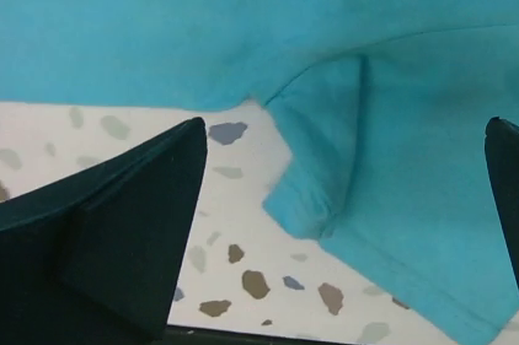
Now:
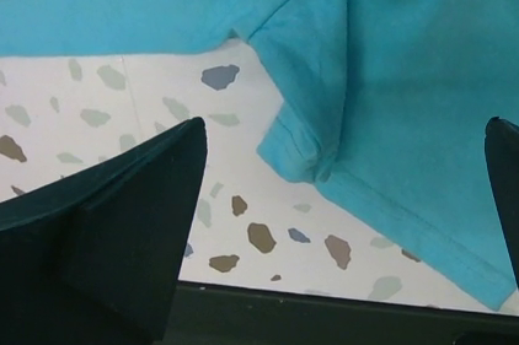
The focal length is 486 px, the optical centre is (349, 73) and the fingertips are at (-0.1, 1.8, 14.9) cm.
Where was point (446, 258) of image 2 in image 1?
[434, 307]
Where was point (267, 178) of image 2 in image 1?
[267, 229]
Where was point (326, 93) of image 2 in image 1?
[337, 158]
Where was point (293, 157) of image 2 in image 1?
[301, 216]
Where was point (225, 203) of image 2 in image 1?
[222, 250]
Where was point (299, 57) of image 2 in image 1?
[313, 124]
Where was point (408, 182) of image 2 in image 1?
[405, 238]
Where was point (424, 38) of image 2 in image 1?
[430, 112]
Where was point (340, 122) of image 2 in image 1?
[347, 184]
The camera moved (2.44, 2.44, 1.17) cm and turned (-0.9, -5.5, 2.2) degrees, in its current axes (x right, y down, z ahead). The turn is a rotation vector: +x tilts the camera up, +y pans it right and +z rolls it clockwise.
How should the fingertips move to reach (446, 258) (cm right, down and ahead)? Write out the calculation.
Match in image 1: (434, 307)
Lens distortion: small
With the camera's turn undone = (434, 307) rotated by (0.9, 5.5, -2.2) degrees = (491, 298)
Parallax in x = 491 − 446 = 45 px
Pixels from centre = 491 − 349 = 142 px
Depth = (focal length × move right − pixels from centre × move ahead) / parallax = (486 × 2.44 − 142 × 1.17) / 45 = (1185.84 − 166.14) / 45 = 1019.7 / 45 = 22.7 cm
Right of the camera = (x − centre x) × depth / focal length = (446 − 349) × 22.7 / 486 = 4.5 cm
Down from the camera = (y − centre y) × depth / focal length = (258 − 73) × 22.7 / 486 = 8.6 cm
Offset = (right, down, depth) − fingertips = (4.5, 8.6, 22.7) − (-0.1, 1.8, 14.9) = (4.6, 6.8, 7.8) cm
Would the fingertips close on that exact spot? no
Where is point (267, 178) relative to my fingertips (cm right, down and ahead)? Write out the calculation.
Match in image 1: (267, 229)
Lens distortion: small
With the camera's turn undone = (267, 229) rotated by (0.9, 5.5, -2.2) degrees = (320, 221)
Parallax in x = 320 − 267 = 53 px
Pixels from centre = 320 − 349 = -29 px
Depth = (focal length × move right − pixels from centre × move ahead) / parallax = (486 × 2.44 − (-29) × 1.17) / 53 = (1185.84 − (-33.93)) / 53 = 1219.77 / 53 = 23.0 cm
Right of the camera = (x − centre x) × depth / focal length = (267 − 349) × 23.0 / 486 = -3.9 cm
Down from the camera = (y − centre y) × depth / focal length = (178 − 73) × 23.0 / 486 = 5.0 cm
Offset = (right, down, depth) − fingertips = (-3.9, 5.0, 23.0) − (-0.1, 1.8, 14.9) = (-3.8, 3.2, 8.1) cm
Would the fingertips close on that exact spot? no
